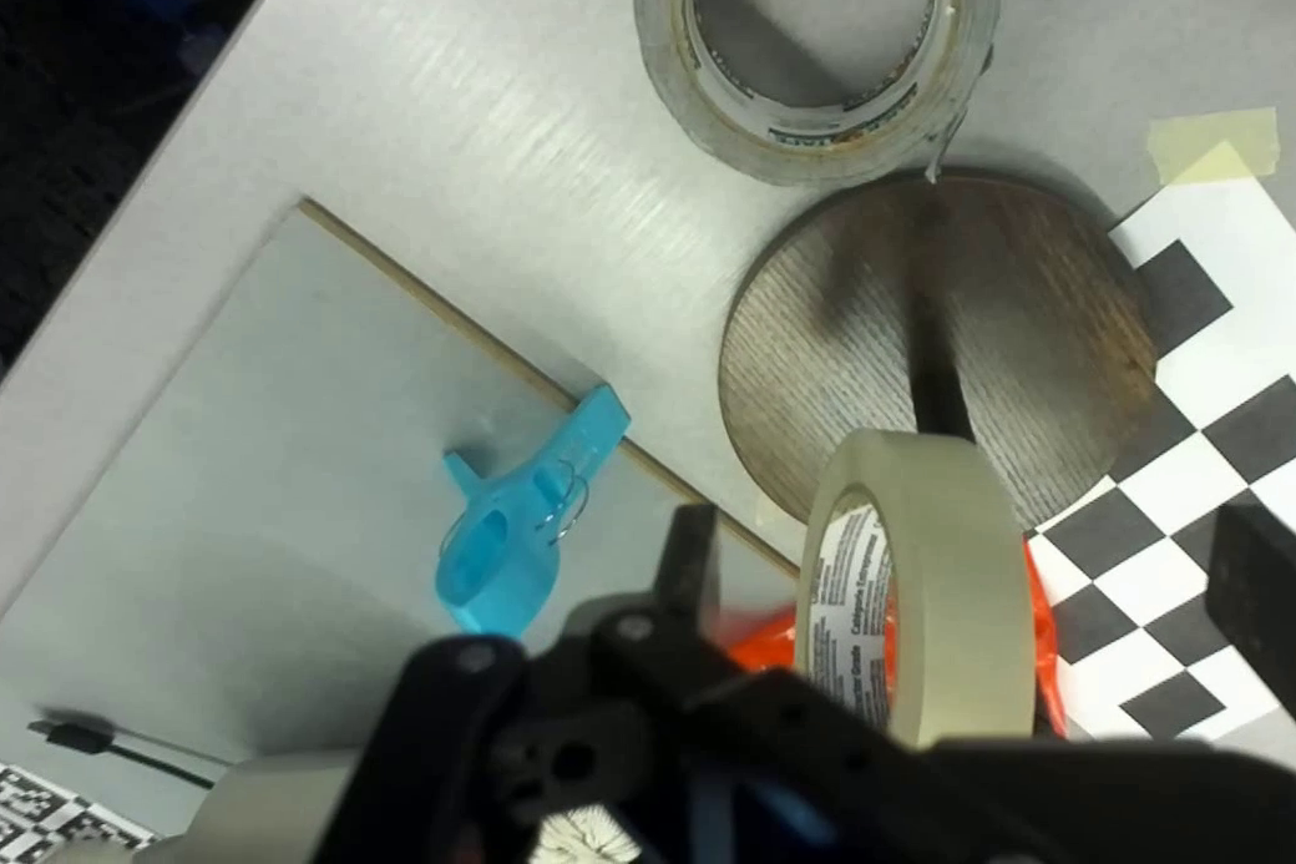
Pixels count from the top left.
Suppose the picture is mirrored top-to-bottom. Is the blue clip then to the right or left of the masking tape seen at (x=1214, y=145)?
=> left
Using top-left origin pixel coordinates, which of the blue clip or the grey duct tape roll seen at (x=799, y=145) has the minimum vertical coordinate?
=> the grey duct tape roll
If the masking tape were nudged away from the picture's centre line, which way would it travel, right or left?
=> right
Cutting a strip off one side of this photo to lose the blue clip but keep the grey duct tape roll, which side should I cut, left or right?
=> left
